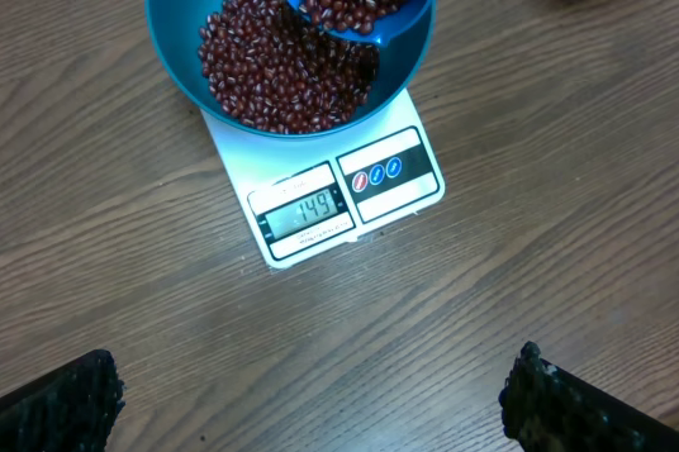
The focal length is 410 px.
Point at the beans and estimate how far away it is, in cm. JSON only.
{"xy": [275, 82], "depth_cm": 27.5}
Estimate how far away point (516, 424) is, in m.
0.097
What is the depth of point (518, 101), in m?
0.348
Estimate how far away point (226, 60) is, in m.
0.279
